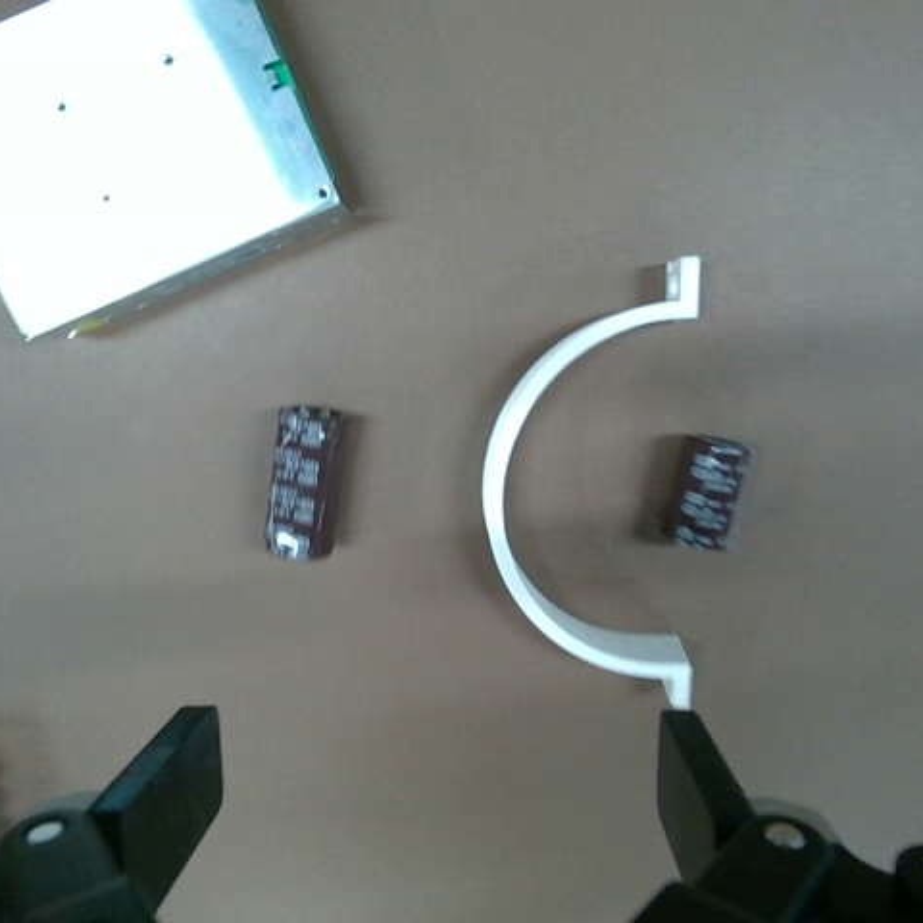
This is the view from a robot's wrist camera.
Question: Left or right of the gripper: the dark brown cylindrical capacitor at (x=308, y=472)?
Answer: Left

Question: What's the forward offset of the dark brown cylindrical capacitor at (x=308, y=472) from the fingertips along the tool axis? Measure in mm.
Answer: 147 mm

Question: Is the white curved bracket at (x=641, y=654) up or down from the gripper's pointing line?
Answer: Down

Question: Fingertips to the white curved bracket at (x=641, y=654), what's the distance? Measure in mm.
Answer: 195 mm

